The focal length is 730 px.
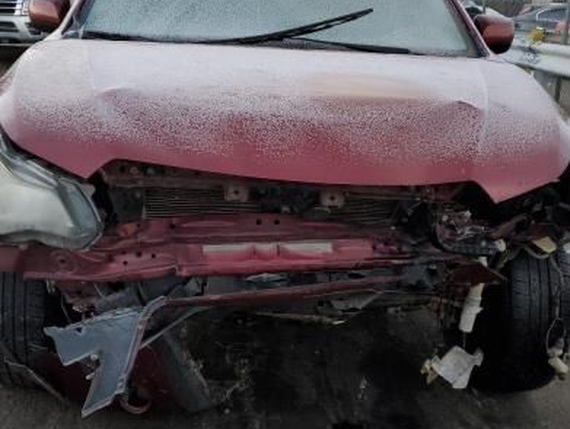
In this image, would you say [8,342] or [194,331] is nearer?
[8,342]

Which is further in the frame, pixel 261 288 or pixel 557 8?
pixel 557 8

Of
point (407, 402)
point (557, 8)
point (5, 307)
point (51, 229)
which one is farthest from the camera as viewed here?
point (557, 8)

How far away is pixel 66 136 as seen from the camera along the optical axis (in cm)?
204

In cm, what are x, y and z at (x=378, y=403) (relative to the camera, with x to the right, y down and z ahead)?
(36, 73, 286)

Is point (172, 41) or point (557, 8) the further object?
point (557, 8)

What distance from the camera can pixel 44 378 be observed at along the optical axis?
2.54m

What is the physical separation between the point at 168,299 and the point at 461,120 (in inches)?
41.2

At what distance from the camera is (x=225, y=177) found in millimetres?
2113

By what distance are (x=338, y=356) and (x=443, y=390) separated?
460 mm

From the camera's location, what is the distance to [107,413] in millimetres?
2713

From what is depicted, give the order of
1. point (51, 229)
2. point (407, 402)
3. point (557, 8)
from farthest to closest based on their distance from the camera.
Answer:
point (557, 8)
point (407, 402)
point (51, 229)

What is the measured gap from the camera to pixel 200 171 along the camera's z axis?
2.07 metres

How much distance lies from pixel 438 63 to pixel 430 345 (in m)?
1.28

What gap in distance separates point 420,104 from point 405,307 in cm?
74

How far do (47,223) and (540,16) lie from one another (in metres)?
10.4

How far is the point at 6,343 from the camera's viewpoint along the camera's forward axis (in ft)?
8.13

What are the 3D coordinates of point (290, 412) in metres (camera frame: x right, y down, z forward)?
(0.02, 0.74, 2.76)

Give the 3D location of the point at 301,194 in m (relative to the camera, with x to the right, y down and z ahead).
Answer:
(0.05, -0.06, 2.25)

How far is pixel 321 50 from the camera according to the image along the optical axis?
9.54 feet

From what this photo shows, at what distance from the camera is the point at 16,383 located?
8.62 feet

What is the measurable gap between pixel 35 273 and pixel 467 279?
133cm

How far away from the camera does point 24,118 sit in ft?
6.96
